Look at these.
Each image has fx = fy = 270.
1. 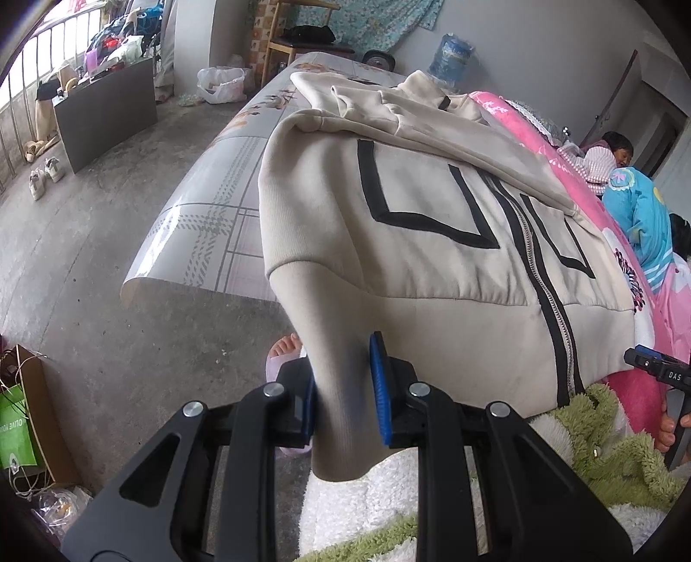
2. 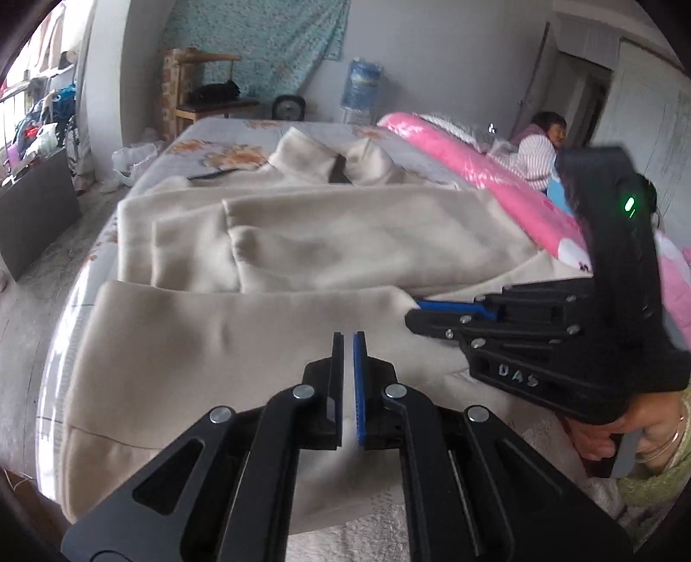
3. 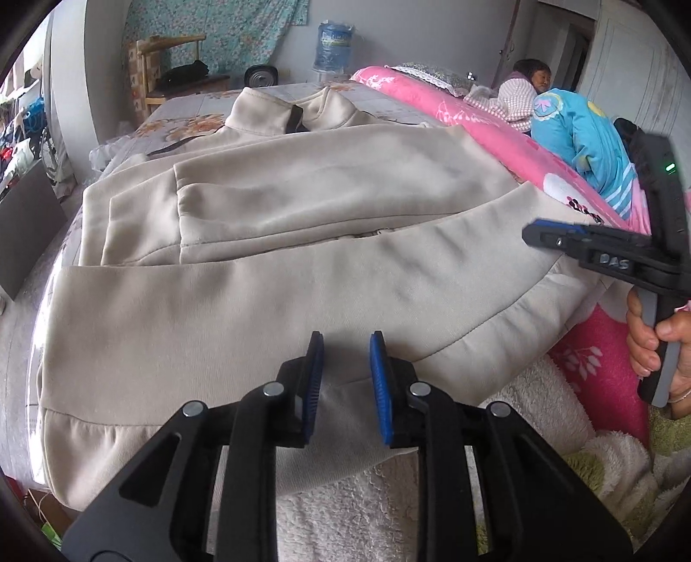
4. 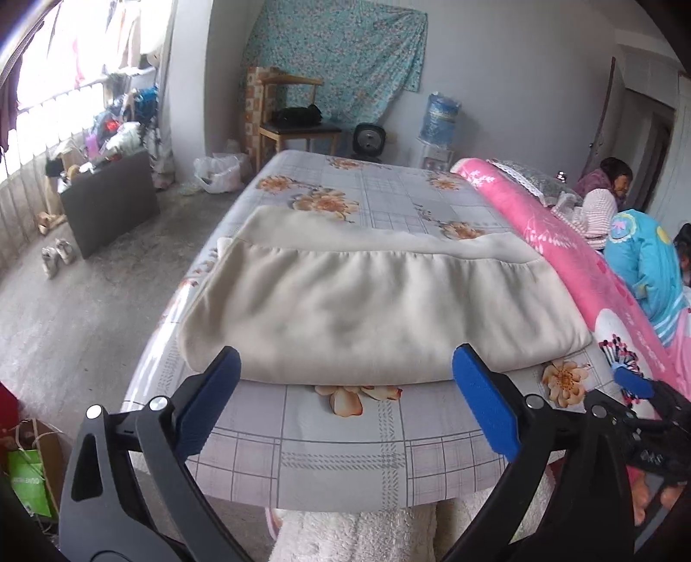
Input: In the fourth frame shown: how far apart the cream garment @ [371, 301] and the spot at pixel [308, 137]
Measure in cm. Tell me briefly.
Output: roughly 131.2 centimetres
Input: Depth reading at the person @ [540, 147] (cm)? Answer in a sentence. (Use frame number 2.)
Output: It's 65.9 centimetres away.
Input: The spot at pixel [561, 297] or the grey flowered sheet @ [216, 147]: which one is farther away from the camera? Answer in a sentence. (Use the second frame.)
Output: The grey flowered sheet @ [216, 147], it's more distant.
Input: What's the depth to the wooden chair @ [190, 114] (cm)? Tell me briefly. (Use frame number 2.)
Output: Roughly 96.0 centimetres from the viewpoint.
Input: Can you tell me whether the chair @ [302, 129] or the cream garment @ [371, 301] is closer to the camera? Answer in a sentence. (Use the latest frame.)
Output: The cream garment is nearer the lens.
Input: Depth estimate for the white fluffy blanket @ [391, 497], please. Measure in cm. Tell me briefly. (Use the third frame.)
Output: Depth: 10.7 centimetres.
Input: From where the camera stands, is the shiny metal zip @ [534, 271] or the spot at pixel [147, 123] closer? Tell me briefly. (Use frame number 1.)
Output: Looks like the shiny metal zip @ [534, 271].
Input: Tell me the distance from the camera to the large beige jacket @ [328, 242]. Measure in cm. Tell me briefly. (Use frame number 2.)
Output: Depth: 23.1 centimetres.
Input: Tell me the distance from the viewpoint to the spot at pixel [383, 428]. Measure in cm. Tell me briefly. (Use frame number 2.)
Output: About 6.8 centimetres from the camera.
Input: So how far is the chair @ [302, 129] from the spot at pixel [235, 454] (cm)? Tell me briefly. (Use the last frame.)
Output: Estimated: 145.9 centimetres.
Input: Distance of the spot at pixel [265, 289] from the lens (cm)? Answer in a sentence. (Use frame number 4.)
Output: I'd estimate 26.1 centimetres.
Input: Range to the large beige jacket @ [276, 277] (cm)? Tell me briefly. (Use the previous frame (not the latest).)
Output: Estimated at 14.3 centimetres.
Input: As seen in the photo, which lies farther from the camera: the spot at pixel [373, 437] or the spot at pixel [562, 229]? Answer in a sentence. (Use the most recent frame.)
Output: The spot at pixel [562, 229] is the more distant one.
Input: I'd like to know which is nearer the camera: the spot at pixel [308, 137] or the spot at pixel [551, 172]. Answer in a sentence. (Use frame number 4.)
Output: The spot at pixel [308, 137] is nearer the lens.
